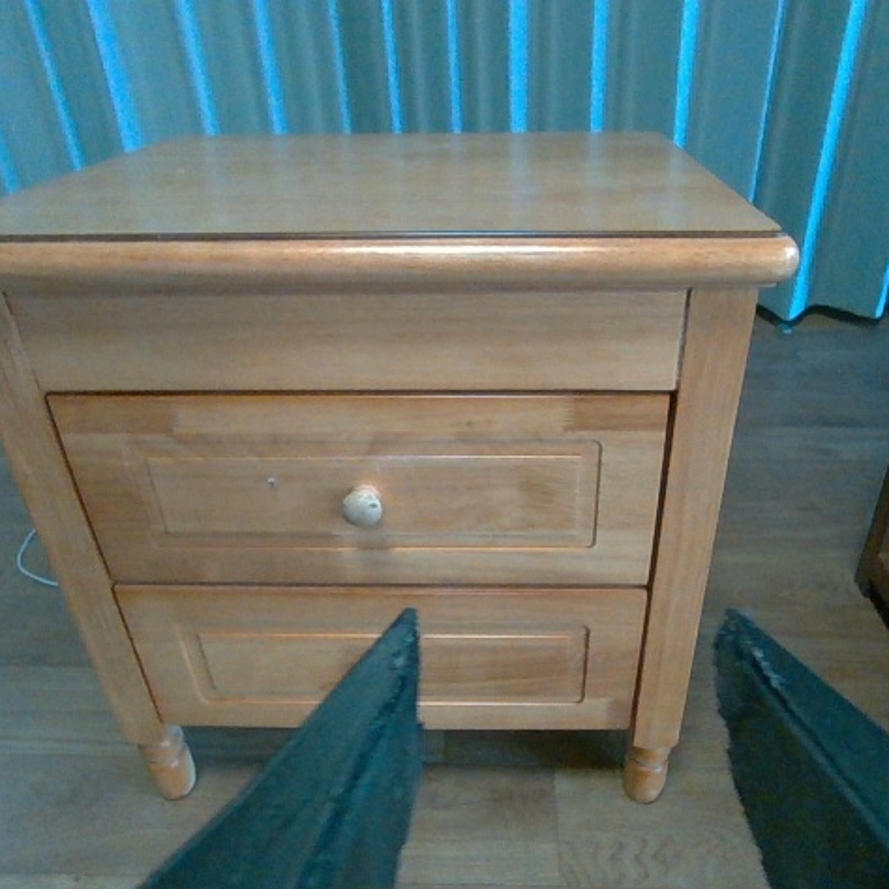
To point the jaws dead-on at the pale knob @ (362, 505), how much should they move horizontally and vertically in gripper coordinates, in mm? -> 89 mm to the left / 180 mm down
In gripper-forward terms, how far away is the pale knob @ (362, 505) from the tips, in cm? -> about 30.0 cm
